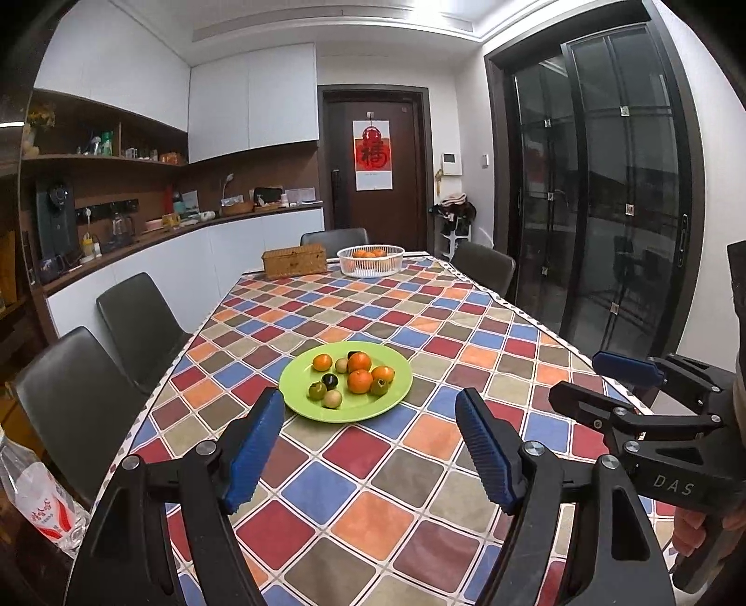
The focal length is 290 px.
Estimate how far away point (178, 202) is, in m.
1.872
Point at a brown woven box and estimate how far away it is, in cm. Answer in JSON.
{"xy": [299, 259], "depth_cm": 108.1}
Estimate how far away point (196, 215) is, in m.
1.885
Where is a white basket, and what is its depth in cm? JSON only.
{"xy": [382, 266], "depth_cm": 105.0}
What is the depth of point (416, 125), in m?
2.209
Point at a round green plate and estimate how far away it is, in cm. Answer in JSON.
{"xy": [299, 373], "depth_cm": 48.6}
